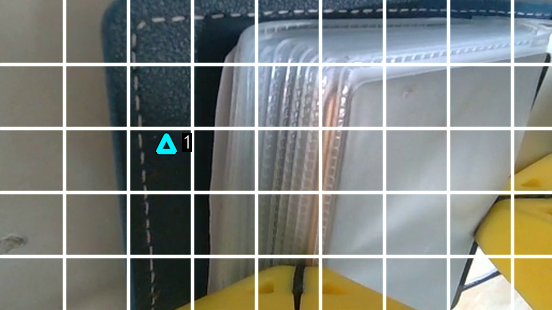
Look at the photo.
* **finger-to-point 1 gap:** 4.5 cm
